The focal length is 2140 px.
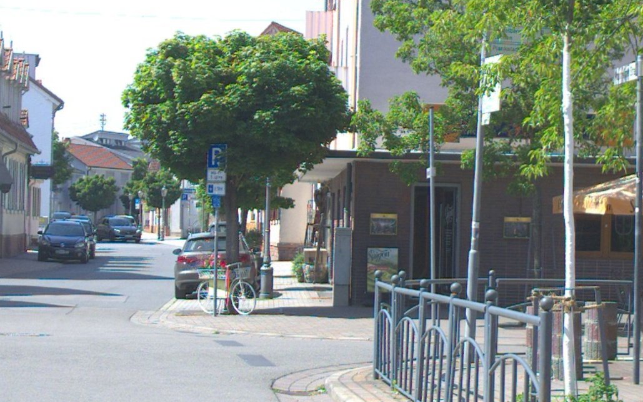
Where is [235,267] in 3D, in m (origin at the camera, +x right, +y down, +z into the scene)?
(-1.55, 1.19, 38.44)

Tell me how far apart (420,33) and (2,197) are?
35.7 m

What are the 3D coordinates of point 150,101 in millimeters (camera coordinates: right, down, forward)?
(-3075, -1778, 38483)

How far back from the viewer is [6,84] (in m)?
72.8

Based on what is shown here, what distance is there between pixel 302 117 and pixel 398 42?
4.07 meters

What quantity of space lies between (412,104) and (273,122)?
9.12ft

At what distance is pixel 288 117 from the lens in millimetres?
37111

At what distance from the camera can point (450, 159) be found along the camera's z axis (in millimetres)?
40145

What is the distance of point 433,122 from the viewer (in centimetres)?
3423

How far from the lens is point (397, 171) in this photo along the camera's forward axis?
4047 centimetres

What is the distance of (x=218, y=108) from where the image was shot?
37.0m

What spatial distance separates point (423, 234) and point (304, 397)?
21.1m

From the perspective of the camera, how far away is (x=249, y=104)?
122 feet

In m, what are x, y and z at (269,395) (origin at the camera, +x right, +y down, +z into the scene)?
(-0.47, 1.76, 19.54)

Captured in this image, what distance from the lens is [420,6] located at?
34.8 m

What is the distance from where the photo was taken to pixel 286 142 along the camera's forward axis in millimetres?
37676

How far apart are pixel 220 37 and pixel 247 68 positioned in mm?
1404
